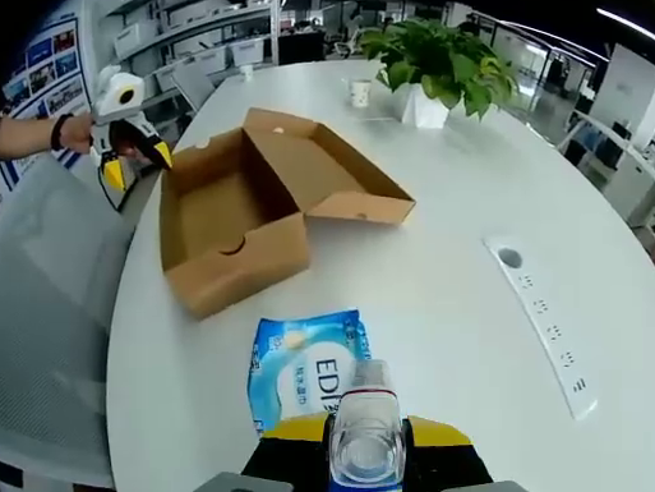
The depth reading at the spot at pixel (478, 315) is two hundred seventy-seven millimetres.
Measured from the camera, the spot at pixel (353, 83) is six hundred seventy-five millimetres away.
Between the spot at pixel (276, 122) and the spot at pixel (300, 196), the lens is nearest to the spot at pixel (300, 196).
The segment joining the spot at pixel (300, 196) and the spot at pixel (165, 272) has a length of one hundred sixty-three millimetres.
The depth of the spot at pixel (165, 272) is two hundred twenty-six millimetres.
